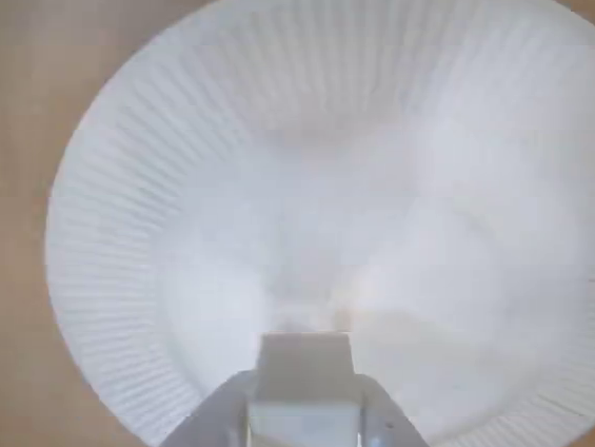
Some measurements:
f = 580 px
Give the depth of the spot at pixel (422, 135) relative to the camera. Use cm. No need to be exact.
13 centimeters

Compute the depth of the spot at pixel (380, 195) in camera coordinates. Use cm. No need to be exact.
14 centimeters

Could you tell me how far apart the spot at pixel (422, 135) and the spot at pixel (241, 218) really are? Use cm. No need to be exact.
5 centimeters

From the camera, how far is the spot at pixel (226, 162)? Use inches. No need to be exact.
5 inches

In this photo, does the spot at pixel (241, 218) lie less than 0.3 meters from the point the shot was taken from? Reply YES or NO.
YES

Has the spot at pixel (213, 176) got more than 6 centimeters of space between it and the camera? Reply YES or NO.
YES

